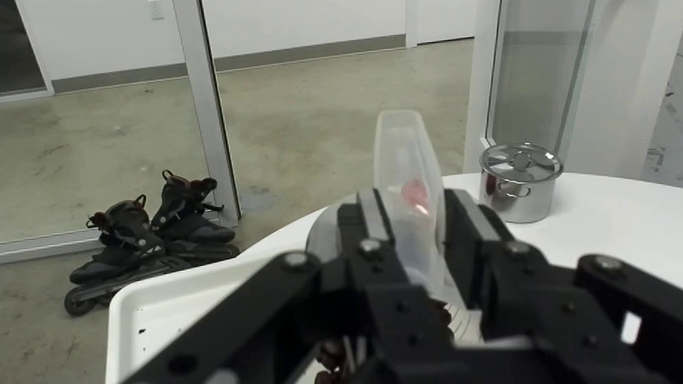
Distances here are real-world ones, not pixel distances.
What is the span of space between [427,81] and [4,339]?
2.382 metres

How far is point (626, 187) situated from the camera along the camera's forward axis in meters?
0.708

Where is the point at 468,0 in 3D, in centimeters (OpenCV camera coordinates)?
(85.1, -129.4, 343.3)

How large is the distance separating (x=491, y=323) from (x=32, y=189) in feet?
8.007

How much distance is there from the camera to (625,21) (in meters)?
0.825

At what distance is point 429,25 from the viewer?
3.464 meters

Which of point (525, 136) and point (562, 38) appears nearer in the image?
point (562, 38)

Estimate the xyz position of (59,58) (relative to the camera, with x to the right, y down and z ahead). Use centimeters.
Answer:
(-162.1, -77.1, 283.0)

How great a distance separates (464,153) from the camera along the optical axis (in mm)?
2239

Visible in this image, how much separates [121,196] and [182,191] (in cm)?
52.8

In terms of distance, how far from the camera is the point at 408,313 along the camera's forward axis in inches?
3.89

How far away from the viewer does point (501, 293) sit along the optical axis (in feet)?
0.401

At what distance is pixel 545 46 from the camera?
136.4 centimetres

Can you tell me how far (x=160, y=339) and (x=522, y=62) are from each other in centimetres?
130.8

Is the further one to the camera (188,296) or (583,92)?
(583,92)

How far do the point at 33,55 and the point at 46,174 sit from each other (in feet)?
3.260

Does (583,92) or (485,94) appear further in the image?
(485,94)

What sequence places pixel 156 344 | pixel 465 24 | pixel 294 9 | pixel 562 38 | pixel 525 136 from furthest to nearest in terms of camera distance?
pixel 465 24 > pixel 294 9 > pixel 525 136 > pixel 562 38 > pixel 156 344

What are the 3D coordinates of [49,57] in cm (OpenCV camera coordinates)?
(-167.2, -77.0, 281.2)

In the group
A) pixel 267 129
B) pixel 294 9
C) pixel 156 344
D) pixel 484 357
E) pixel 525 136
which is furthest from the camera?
pixel 294 9

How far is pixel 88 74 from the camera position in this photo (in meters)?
2.918

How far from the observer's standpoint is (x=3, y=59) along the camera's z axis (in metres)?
2.781

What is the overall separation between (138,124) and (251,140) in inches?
26.18
